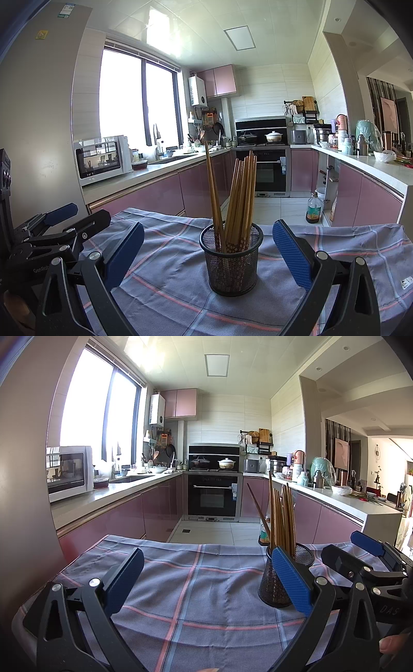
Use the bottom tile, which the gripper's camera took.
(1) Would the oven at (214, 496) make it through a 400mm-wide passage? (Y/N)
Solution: N
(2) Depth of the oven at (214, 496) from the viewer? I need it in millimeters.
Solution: I'd say 2421mm.
